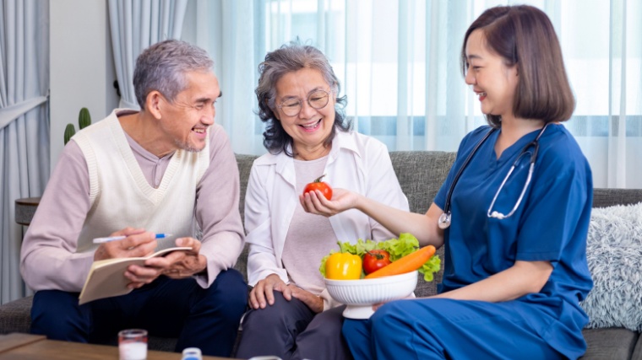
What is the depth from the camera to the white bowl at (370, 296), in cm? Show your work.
Opposite edges: (326, 290), (417, 282)
True size parallel to the image plane ~ 23.6 cm
Size in pixels = sqrt((417 - 326)**2 + (290 - 282)**2) = 91 px
Focal length ~ 760 px
Distance from the camera = focal length * true size / size in pixels = 760 * 23.6 / 91 = 197.1 cm
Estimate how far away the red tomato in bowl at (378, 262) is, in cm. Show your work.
Opposite edges: (362, 266), (389, 253)
True size parallel to the image plane ~ 8.1 cm
Size in pixels = sqrt((389 - 362)**2 + (266 - 253)**2) = 30 px
Distance from the camera = focal length * true size / size in pixels = 760 * 8.1 / 30 = 205.2 cm
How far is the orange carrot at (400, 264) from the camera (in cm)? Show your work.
Opposite edges: (365, 278), (433, 245)
True size parallel to the image plane ~ 19.7 cm
Size in pixels = sqrt((433 - 365)**2 + (278 - 245)**2) = 76 px
Distance from the camera = focal length * true size / size in pixels = 760 * 19.7 / 76 = 197.0 cm
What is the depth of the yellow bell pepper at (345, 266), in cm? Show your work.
Opposite edges: (325, 266), (362, 266)
True size parallel to the image plane ~ 9.8 cm
Size in pixels = 362 - 325 = 37 px
Distance from the camera = focal length * true size / size in pixels = 760 * 9.8 / 37 = 201.3 cm
